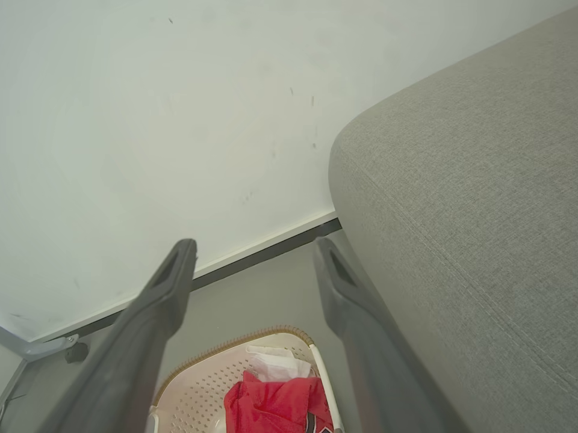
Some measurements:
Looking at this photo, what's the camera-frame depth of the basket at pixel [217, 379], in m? Roughly 0.509 m.
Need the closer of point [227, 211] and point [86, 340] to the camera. Point [227, 211].
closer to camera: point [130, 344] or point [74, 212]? Point [130, 344].
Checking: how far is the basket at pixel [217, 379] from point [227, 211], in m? Roughly 0.380 m.
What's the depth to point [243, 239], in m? Roughly 0.777 m.
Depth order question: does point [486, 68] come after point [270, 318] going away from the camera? Nope.
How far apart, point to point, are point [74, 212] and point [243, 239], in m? Roughly 0.418 m.
